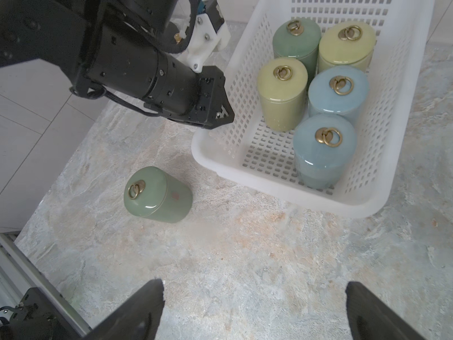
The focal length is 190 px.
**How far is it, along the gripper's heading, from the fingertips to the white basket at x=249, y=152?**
Estimated 0.294 meters.

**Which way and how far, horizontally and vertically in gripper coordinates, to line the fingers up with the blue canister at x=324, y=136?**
It's 0.089 meters right and 0.024 meters up.

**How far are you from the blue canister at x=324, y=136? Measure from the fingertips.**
It's 0.200 meters.

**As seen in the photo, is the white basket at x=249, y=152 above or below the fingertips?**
The white basket at x=249, y=152 appears above the fingertips in the photo.

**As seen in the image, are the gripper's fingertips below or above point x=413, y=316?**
The gripper's fingertips appear above point x=413, y=316 in the image.

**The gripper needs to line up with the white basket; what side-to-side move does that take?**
Estimate: 0.012 meters left.

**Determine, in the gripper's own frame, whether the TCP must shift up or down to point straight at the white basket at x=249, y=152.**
You'd move down.

